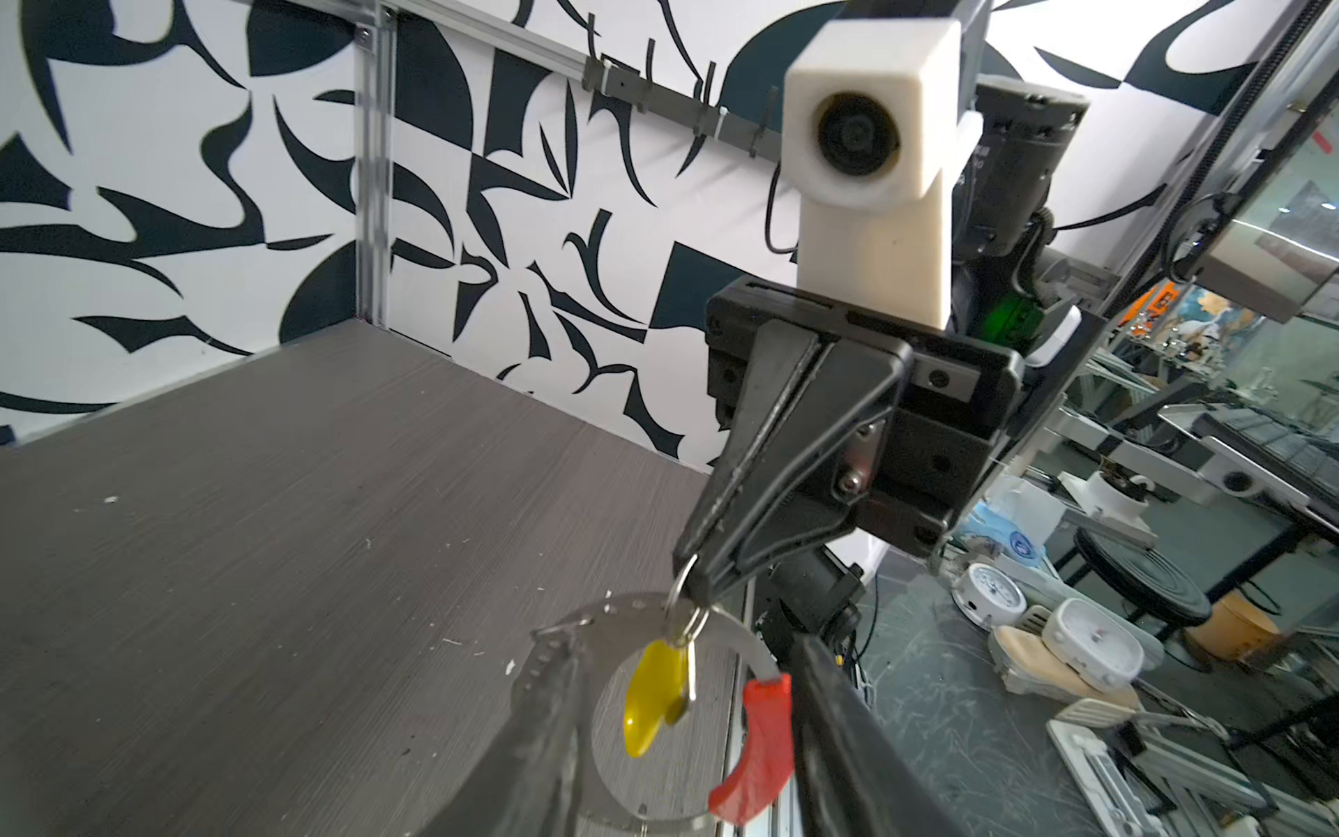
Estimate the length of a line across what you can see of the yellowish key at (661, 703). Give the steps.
Physical span ≈ 1.5 cm
Edge pixels: (626, 693), (686, 710)
Span in pixels = √((686 - 626)² + (710 - 693)²) = 62 px
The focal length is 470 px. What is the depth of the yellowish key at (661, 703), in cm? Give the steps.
Distance from the camera = focal length · physical span / span in pixels = 470 · 1.5 / 62 = 11.4 cm
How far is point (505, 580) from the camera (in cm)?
48.8
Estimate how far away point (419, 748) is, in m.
0.353
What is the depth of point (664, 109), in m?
0.595
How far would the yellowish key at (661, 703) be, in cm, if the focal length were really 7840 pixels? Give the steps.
Distance from the camera = focal length · physical span / span in pixels = 7840 · 1.5 / 62 = 189.7 cm
